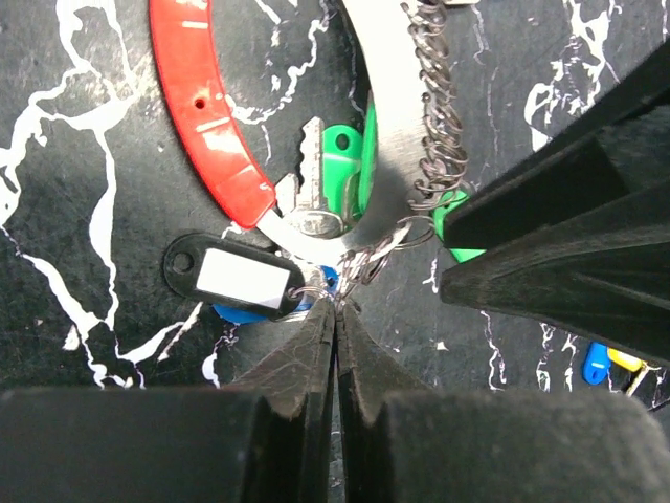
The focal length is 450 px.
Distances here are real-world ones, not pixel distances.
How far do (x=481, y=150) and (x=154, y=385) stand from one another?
0.163 m

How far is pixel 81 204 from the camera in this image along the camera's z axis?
0.135 m

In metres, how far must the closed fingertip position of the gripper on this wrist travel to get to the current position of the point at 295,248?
0.026

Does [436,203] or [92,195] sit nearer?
[92,195]

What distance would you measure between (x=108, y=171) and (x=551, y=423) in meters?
0.140

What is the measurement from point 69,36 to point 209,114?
0.042 m

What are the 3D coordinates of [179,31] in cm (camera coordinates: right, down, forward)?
(-4.6, -6.5, 13.5)

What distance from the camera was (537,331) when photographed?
242 mm

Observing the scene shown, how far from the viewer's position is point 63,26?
126 millimetres

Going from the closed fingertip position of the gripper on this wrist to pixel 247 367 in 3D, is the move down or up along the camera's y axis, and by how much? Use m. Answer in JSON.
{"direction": "down", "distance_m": 0.024}

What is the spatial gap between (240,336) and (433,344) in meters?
0.092

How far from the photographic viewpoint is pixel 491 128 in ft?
0.666

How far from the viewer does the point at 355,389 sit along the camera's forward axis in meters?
0.076

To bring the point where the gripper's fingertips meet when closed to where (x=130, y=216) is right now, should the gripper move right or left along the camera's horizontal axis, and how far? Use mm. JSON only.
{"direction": "left", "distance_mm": 64}

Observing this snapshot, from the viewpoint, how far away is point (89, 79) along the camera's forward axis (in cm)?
13.1

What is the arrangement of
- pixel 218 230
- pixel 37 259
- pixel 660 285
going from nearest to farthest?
pixel 660 285
pixel 37 259
pixel 218 230

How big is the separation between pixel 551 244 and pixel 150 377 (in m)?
0.131

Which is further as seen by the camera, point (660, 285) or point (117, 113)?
point (117, 113)

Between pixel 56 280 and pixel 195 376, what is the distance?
0.055 metres

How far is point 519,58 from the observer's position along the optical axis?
20.4cm

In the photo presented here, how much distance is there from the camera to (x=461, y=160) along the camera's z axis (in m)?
0.179

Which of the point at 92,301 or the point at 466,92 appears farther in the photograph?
the point at 466,92

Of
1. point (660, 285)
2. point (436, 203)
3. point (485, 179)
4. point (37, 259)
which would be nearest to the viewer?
point (660, 285)

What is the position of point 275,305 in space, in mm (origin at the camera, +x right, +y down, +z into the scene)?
(-21, 19, 161)

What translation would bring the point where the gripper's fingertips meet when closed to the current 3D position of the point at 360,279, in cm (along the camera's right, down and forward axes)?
(1.0, -0.9, 2.4)

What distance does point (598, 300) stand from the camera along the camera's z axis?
0.368ft

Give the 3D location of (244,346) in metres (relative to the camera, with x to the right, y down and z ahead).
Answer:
(-0.033, 0.035, 0.166)
